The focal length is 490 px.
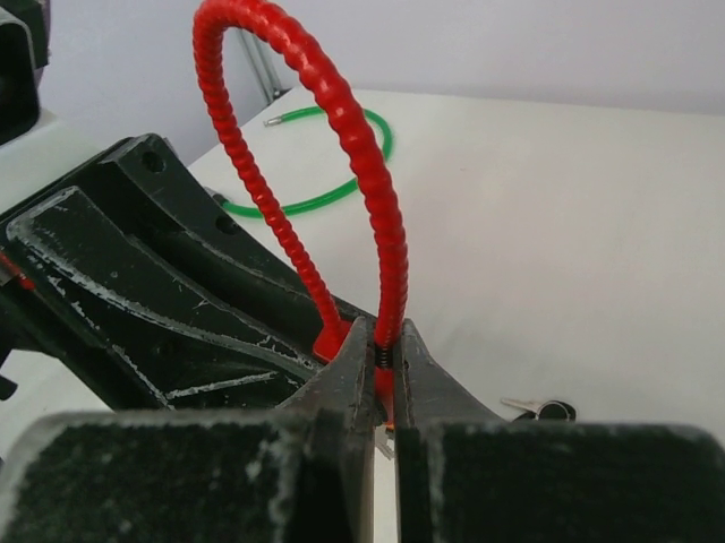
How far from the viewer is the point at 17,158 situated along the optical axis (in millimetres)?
162

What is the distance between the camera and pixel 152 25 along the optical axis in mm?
783

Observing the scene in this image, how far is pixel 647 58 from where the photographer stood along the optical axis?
56.5 centimetres

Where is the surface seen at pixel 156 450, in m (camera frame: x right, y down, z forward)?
(-0.014, 0.012, 0.034)

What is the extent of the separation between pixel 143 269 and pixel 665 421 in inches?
13.31

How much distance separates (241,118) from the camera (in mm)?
958

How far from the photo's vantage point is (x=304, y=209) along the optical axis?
2.043ft

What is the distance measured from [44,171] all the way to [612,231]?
17.94 inches

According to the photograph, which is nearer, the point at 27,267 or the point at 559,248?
the point at 27,267

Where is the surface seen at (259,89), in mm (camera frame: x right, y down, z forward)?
(-202, -361, 977)

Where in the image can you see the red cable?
[350, 136]

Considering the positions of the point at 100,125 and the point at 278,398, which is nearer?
the point at 278,398

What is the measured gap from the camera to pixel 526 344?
396mm

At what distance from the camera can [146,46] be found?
30.89 inches

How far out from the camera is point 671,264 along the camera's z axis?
41.4 cm

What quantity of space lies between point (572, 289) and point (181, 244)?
35.5 cm

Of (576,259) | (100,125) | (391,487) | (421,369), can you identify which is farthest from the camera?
(100,125)

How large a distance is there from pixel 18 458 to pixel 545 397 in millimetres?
370
